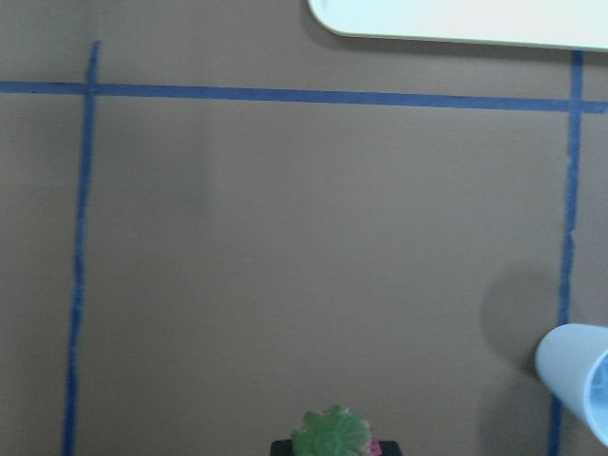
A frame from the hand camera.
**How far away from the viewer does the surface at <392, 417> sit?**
374 millimetres

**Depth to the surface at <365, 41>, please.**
373 millimetres

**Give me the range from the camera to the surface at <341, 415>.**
147 millimetres

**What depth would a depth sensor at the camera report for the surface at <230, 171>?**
374 millimetres

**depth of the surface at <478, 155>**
373 millimetres

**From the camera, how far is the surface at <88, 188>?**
375 millimetres

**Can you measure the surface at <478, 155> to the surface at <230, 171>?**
210 millimetres

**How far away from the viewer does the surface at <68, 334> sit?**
375 millimetres

